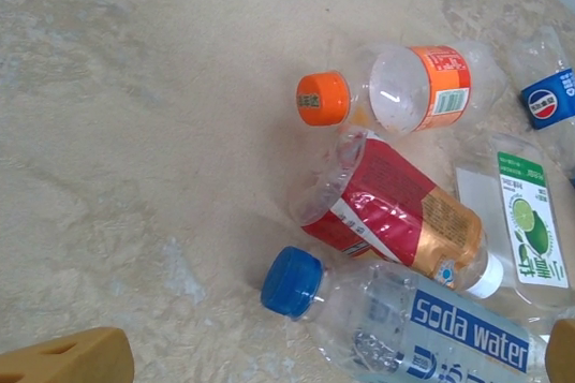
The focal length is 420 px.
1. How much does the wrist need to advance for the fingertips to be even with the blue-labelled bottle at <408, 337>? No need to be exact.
That'd be 8 cm.
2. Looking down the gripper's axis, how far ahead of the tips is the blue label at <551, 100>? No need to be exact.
30 cm.
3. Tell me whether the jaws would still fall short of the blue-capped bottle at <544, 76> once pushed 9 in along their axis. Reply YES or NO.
YES
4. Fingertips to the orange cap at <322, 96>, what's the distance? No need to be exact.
It measures 16 cm.
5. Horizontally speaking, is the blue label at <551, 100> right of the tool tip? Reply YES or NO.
YES
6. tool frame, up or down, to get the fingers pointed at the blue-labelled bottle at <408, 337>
Move down.
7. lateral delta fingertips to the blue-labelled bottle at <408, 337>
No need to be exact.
It comes to 3 cm right.
